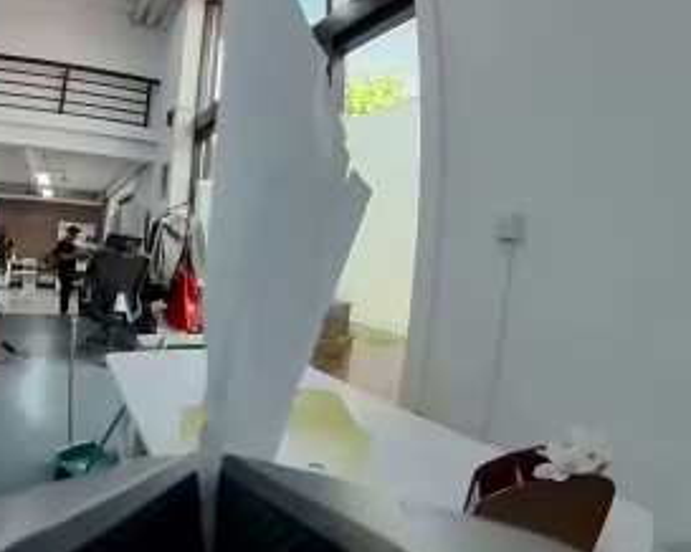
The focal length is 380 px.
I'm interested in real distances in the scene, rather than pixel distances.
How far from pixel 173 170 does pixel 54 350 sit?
2.580 meters

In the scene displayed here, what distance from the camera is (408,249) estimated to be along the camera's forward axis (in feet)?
6.597

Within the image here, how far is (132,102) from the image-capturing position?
470.8 centimetres

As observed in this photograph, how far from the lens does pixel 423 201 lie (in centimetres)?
155.8

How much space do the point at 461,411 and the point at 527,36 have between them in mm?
1320

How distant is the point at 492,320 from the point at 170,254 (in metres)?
2.995

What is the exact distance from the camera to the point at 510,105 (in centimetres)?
131.3

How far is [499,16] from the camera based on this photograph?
1.306 metres

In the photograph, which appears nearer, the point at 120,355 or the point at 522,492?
the point at 522,492

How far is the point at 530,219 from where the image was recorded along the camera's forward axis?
4.168 feet

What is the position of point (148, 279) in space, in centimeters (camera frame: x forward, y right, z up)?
(328.2, -185.2, -4.3)

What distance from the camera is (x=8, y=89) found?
3564mm

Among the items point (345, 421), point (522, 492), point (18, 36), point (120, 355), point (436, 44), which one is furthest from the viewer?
point (18, 36)

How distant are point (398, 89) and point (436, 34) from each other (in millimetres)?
600

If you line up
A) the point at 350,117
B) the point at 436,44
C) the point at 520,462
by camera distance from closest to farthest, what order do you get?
the point at 520,462
the point at 436,44
the point at 350,117

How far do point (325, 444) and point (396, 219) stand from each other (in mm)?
1574

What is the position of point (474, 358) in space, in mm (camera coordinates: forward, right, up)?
(1388, 461, -285)

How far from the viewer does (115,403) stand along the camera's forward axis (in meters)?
2.115

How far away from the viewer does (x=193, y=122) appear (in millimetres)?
4335

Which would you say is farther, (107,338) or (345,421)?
(107,338)

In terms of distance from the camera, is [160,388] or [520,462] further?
[160,388]

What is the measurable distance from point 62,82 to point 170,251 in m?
3.487

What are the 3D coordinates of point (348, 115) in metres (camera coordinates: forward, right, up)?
(2.406, 0.053, 1.027)
